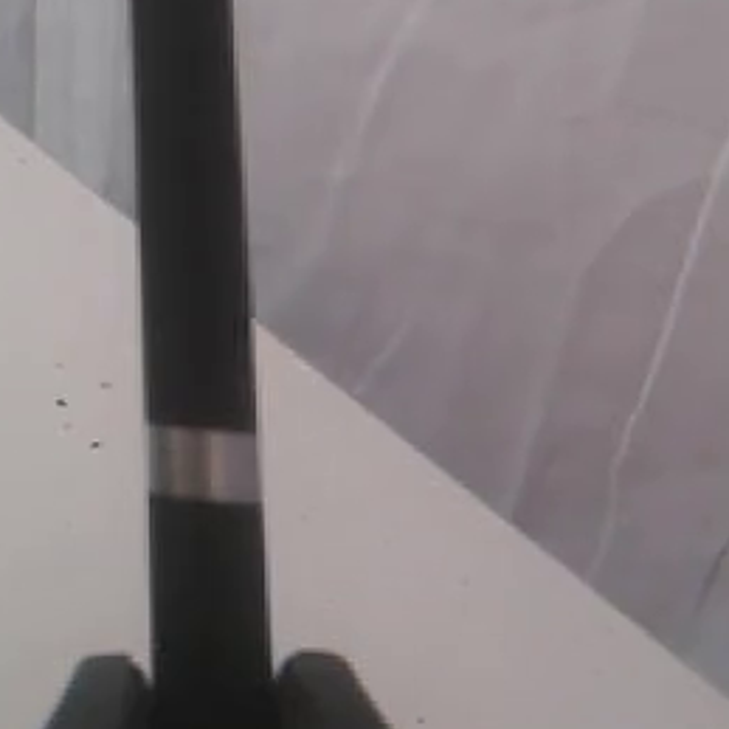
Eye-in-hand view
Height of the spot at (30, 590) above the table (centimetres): 0
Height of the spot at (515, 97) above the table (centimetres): 5
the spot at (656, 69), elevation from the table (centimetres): 8
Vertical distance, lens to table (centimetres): 26
